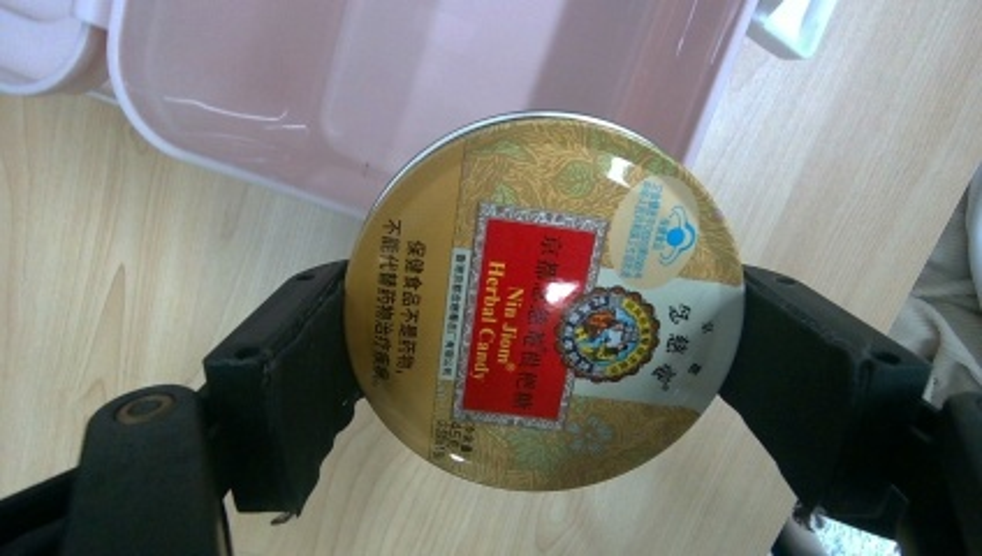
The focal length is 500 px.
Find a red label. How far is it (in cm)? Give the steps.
Location: (536, 260)
Edge pixels: (514, 414), (541, 226)
Span in the image = sqrt((541 - 514)^2 + (414 - 226)^2) = 190 px
Physical span: about 3.4 cm
Distance = focal length * physical span / span in the image = 500 * 3.4 / 190 = 8.9 cm
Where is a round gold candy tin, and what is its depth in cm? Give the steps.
Location: (543, 295)
Edge pixels: (346, 302), (742, 302)
Span in the image = 742 - 346 = 396 px
Physical span: about 6.9 cm
Distance = focal length * physical span / span in the image = 500 * 6.9 / 396 = 8.7 cm
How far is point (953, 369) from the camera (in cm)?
30.1
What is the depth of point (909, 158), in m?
0.25
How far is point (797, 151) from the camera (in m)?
0.25
